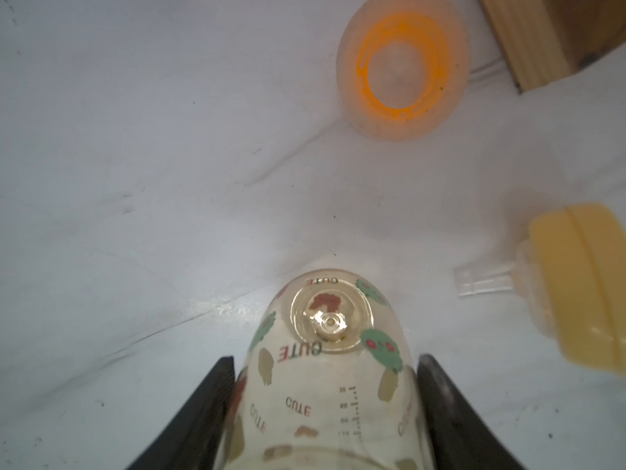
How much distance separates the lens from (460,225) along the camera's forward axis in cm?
13.0

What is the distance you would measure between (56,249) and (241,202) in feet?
0.377

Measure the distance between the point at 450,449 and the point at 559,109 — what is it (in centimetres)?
13.6

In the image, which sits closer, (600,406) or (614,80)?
(614,80)

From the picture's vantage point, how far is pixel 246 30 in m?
0.117

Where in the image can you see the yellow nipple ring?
[590,293]

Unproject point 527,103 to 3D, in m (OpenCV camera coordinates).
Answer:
(0.098, -0.056, 0.113)

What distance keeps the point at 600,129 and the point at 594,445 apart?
0.176m

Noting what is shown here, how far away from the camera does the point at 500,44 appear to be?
0.106 metres

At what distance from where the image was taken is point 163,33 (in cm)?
12.1

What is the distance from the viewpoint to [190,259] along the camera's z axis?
151 millimetres

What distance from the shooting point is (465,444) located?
6.1 centimetres

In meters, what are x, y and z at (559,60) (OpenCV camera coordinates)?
(0.089, -0.059, 0.089)

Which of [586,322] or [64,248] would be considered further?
[64,248]

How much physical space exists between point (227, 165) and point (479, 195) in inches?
4.96

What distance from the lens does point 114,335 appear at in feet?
0.558

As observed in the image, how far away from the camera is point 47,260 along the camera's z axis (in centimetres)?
16.0

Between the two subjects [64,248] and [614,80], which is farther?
[64,248]
